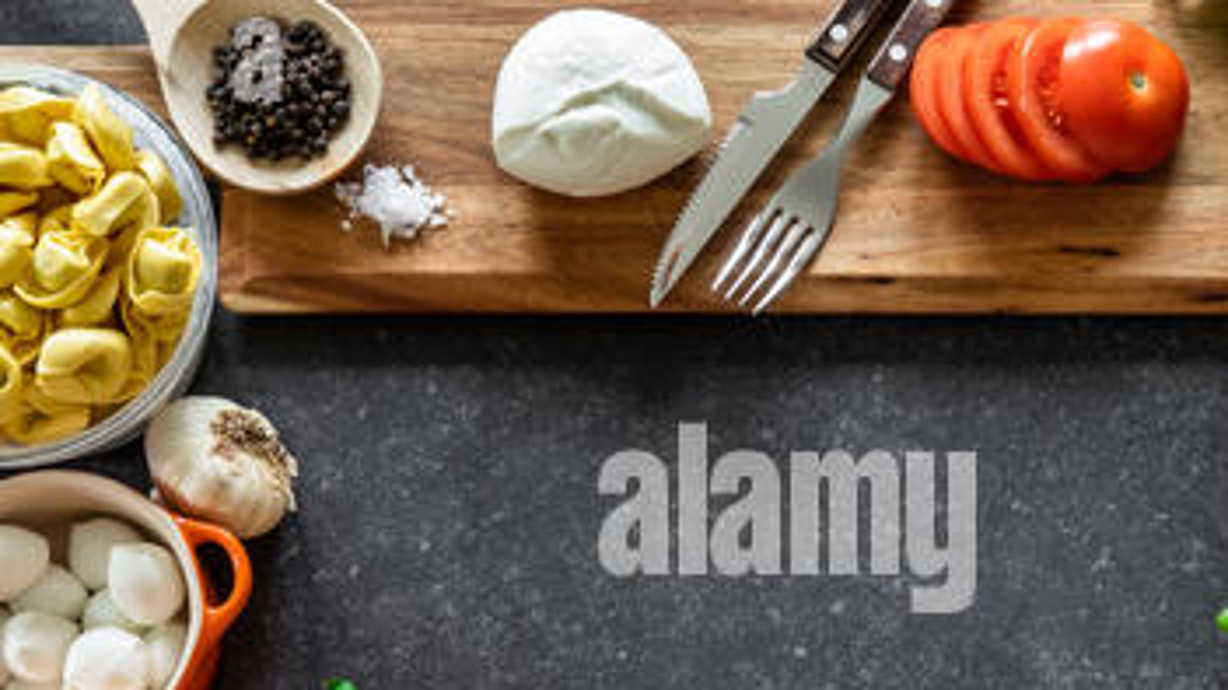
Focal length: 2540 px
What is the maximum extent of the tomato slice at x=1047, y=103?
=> Somewhere around 2.1 in.
